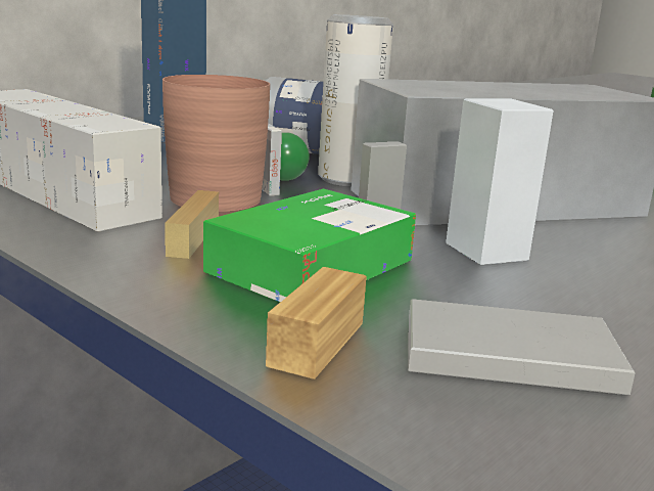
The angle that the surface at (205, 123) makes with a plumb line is 2 degrees.
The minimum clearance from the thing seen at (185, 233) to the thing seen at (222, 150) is 1.9 cm.
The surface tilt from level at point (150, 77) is 90 degrees.
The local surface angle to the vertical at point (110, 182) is 0 degrees.
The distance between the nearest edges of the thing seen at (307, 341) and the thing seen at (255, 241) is 1.0 cm.
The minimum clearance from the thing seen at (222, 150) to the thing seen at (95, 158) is 2.4 cm.
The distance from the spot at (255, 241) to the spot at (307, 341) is 9.1 cm.
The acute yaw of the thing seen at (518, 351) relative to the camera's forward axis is 85 degrees.
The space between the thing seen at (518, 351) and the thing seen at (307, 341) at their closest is 2.2 cm.
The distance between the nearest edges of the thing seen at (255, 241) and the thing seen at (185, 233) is 2.2 cm.
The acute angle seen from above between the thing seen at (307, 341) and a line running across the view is 68 degrees.
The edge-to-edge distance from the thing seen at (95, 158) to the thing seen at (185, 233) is 2.3 cm.
